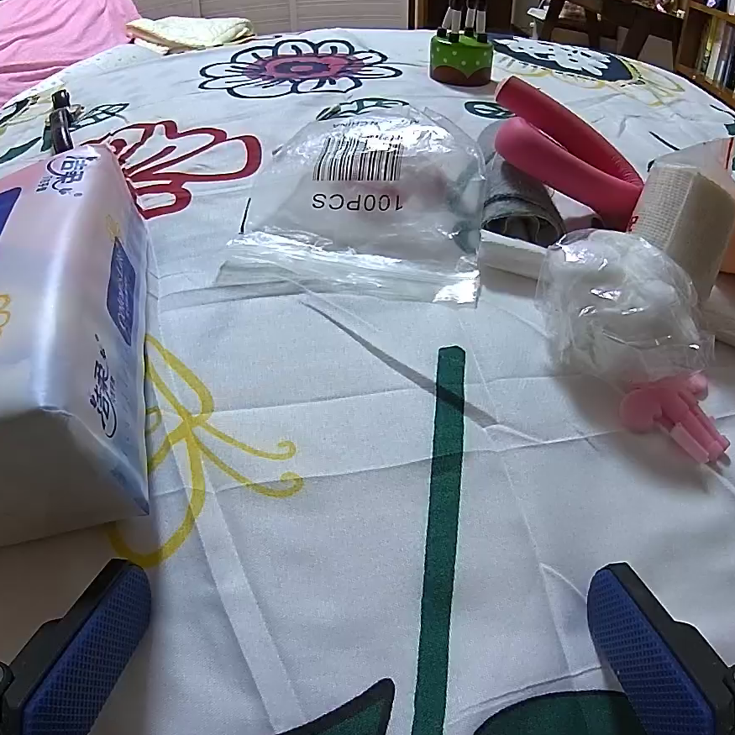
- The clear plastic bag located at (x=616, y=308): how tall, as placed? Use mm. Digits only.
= 34
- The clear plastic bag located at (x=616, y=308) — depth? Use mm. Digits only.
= 124
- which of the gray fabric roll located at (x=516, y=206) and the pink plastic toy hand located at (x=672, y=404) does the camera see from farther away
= gray fabric roll
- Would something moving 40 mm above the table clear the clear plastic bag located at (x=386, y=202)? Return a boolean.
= true
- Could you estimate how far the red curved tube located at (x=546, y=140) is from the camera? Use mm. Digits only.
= 159
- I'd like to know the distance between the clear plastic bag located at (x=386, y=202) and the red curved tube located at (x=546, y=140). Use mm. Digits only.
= 64
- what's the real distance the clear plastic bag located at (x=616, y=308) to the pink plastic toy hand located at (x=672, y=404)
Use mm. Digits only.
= 38
